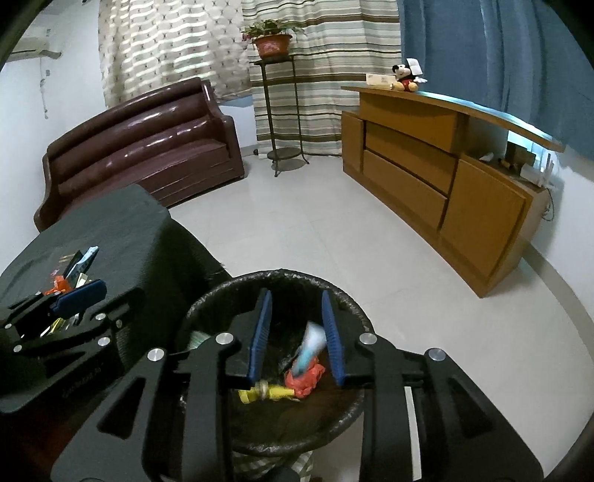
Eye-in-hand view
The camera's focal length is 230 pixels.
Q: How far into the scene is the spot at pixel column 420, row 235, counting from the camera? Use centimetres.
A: 102.8 cm.
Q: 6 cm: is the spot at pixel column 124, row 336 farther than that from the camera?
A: Yes.
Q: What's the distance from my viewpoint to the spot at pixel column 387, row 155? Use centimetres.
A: 109.0 cm.
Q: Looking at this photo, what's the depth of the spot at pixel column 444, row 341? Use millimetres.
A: 612 mm.
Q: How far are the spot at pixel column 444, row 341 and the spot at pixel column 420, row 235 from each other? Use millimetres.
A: 565 mm.
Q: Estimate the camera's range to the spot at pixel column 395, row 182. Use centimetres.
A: 109.4 cm.
